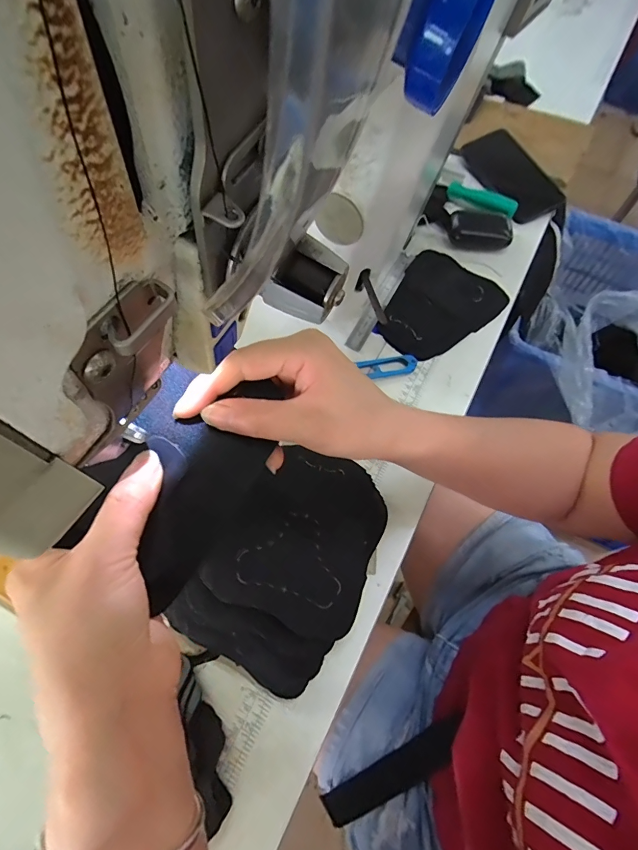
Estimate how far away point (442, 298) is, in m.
0.510
